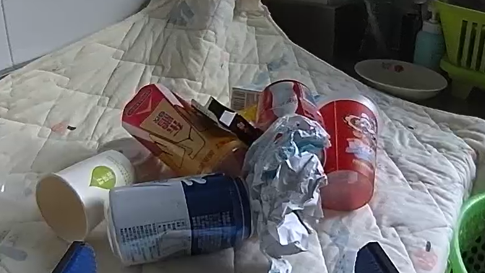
Suppose a fan blew on the white paper cup from the side that faces the centre of the picture. Which way would it get pushed, right or left?
a) right b) left

b

To blur out the white paper cup for privacy, which half of the image can stay sharp, left or right?
a) left b) right

b

